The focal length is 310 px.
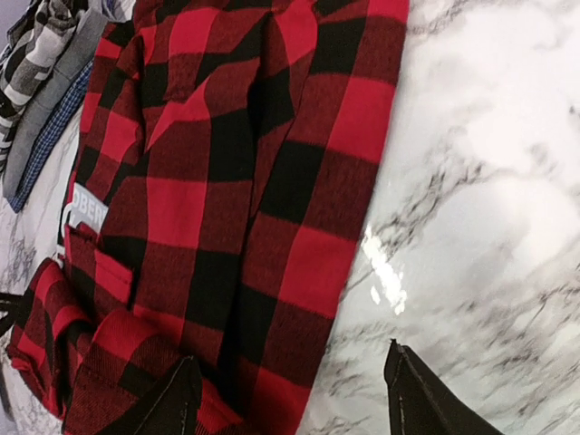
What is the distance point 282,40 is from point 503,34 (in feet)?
0.418

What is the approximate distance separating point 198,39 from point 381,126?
0.138m

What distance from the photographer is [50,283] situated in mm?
195

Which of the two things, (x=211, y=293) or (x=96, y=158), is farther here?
(x=96, y=158)

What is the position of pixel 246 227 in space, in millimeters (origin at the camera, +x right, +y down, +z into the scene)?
(-18, 6, 156)

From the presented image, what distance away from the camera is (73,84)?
25.9 cm

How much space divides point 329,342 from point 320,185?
0.248 feet

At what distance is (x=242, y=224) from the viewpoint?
15.6 centimetres

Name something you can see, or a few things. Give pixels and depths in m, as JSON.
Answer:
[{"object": "red shirt", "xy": [227, 181], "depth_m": 0.165}]

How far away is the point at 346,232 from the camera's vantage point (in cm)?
13.8

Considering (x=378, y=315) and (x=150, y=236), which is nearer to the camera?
(x=378, y=315)

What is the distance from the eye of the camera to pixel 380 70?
131 mm

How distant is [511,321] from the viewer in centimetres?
10.7

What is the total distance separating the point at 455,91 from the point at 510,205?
6.1 centimetres

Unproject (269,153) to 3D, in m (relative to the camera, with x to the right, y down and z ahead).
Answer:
(-0.006, -0.031, 0.154)

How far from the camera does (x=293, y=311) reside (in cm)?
14.3

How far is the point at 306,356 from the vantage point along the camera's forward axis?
139mm

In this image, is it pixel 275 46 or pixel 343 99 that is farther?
pixel 275 46
